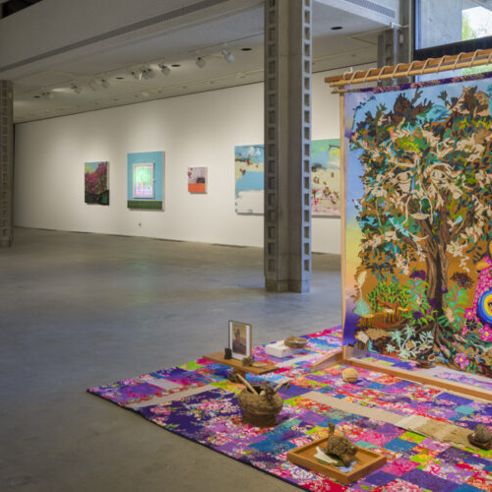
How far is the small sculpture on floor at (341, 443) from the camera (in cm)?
300.0
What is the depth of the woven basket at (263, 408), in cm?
353.3
